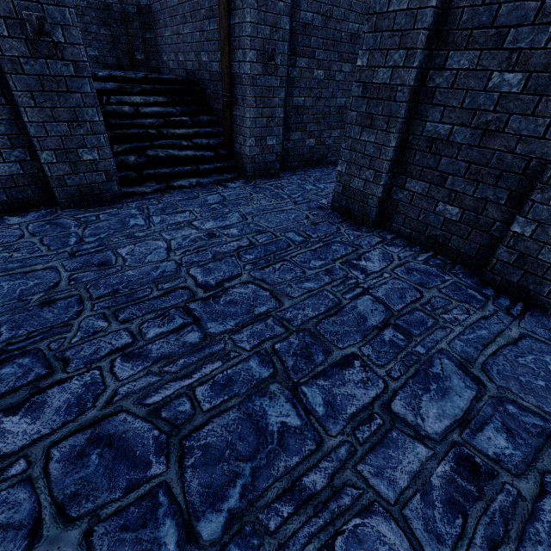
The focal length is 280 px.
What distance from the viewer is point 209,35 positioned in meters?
6.31

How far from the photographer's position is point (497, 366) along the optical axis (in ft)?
8.38

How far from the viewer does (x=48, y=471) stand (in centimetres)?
170

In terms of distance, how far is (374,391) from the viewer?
7.45 ft

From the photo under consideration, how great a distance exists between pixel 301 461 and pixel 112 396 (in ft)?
4.85

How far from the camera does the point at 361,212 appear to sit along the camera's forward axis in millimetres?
4848

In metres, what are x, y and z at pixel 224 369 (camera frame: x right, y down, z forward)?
(-0.44, 0.80, 2.35)

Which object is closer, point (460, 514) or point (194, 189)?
point (460, 514)

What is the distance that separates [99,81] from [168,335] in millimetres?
6979

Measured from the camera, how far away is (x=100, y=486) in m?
1.65

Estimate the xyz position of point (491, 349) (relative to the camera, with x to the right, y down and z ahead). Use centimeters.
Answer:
(212, 73, 271)

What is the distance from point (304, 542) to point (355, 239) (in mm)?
3747

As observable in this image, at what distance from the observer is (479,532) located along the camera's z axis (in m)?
1.58

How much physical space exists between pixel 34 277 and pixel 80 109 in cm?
273

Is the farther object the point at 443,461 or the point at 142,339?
the point at 142,339

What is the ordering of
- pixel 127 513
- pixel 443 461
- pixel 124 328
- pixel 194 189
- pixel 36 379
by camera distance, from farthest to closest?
pixel 194 189
pixel 124 328
pixel 36 379
pixel 443 461
pixel 127 513

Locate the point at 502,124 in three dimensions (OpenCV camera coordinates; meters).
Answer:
(2.60, -1.73, 3.16)

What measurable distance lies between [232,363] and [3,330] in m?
2.16

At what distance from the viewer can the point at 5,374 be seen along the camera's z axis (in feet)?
7.20

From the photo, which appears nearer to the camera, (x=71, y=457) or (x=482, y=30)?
(x=71, y=457)

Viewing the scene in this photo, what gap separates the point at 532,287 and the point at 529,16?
2819mm

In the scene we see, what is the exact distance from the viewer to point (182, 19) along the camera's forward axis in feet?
23.0

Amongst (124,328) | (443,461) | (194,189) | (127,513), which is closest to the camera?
(127,513)
